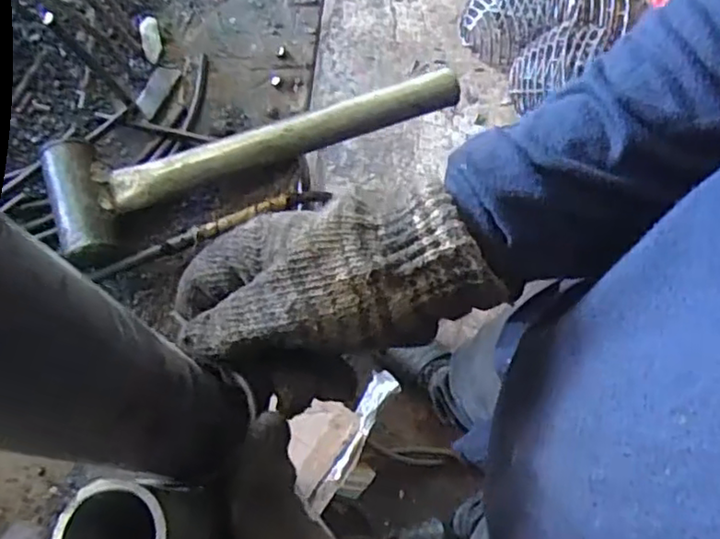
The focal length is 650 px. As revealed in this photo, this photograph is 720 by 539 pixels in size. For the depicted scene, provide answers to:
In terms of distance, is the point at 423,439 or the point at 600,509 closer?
the point at 600,509

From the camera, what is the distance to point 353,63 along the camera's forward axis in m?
1.497

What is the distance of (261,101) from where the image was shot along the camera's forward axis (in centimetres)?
40.8

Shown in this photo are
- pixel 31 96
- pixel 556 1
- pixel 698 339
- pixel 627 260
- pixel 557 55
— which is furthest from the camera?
pixel 556 1

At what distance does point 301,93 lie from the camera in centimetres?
41.1

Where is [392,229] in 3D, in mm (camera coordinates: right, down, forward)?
(15, -18, 291)

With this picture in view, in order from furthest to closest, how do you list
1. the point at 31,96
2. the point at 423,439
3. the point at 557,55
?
1. the point at 557,55
2. the point at 423,439
3. the point at 31,96

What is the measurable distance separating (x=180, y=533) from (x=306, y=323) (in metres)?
0.107

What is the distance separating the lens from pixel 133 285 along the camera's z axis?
1.229ft

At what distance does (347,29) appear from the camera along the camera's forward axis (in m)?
1.517

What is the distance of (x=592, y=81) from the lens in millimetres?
296

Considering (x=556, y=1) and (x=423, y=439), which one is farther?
(x=556, y=1)

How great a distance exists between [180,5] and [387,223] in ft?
0.815

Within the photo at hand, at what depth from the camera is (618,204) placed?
0.290m

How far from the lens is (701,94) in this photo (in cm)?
27.5

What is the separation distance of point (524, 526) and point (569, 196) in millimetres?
146

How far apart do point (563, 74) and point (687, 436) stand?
1.217 metres

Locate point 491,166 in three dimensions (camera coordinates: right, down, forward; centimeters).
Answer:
(5.9, -4.6, 28.9)

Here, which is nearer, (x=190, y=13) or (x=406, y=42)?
(x=190, y=13)

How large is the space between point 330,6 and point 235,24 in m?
1.199

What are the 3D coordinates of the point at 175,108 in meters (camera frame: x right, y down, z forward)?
(-0.116, -0.102, 0.407)

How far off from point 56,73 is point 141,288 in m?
0.157

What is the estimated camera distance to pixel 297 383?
1.025 ft
